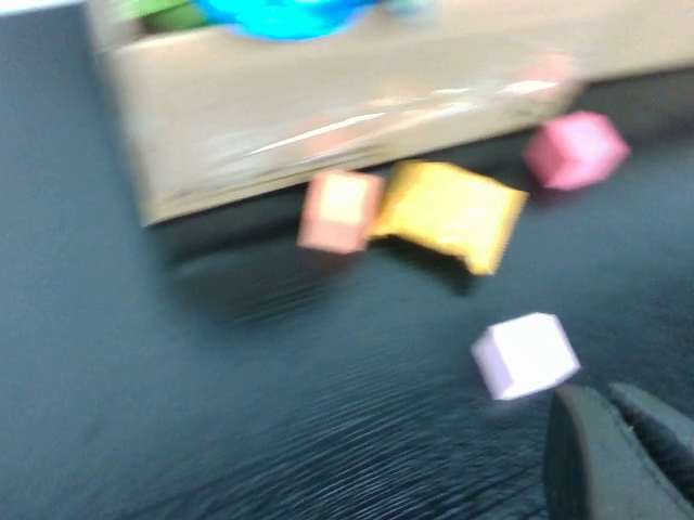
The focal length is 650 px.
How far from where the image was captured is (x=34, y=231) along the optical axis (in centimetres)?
43.5

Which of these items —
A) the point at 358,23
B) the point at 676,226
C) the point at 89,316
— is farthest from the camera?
the point at 676,226

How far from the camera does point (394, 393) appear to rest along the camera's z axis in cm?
40.4

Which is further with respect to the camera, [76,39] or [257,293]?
[76,39]

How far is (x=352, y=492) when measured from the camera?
14.65 inches

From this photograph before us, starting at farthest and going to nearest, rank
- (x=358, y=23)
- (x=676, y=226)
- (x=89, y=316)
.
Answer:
(x=676, y=226) > (x=89, y=316) > (x=358, y=23)

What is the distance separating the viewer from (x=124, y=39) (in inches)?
12.80

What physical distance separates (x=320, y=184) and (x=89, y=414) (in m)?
0.20

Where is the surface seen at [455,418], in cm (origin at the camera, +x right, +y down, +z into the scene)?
(6.9, 9.1, 40.0)

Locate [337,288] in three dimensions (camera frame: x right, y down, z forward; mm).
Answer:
(-4, 13, 438)

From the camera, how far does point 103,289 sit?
0.42 meters

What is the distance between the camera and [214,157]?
15.80 inches

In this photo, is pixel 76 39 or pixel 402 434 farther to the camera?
pixel 76 39

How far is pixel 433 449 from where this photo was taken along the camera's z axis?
0.39m

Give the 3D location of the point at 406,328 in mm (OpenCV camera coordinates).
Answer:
(41, 39, 428)

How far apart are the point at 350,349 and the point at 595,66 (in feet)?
0.98

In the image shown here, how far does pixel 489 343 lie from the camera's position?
0.41 meters

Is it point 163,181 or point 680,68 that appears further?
point 680,68

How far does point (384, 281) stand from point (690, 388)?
0.674 ft

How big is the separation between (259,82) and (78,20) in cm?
26.7

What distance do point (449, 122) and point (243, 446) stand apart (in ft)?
0.86

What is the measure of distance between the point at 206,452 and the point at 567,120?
0.35 m

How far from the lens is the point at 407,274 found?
1.473ft
